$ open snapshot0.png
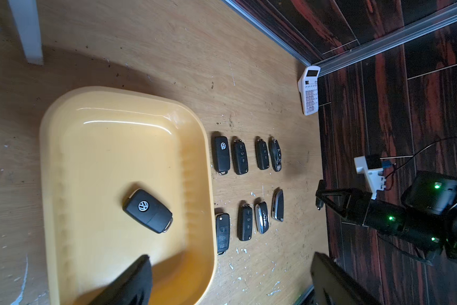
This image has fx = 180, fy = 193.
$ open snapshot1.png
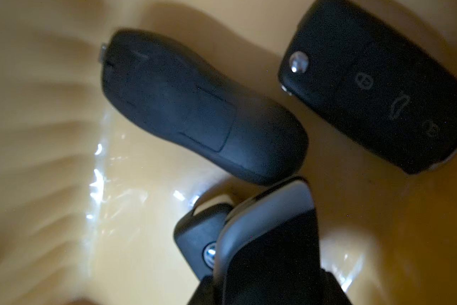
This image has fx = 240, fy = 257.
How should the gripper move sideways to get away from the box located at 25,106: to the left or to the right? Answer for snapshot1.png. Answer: Right.
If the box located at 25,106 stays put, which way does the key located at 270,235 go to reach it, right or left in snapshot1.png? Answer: Left.
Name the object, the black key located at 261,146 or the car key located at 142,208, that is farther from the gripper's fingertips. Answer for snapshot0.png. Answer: The black key.
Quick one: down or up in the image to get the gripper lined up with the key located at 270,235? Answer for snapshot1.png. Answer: Up.
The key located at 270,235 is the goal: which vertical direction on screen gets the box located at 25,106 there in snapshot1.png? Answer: Down.
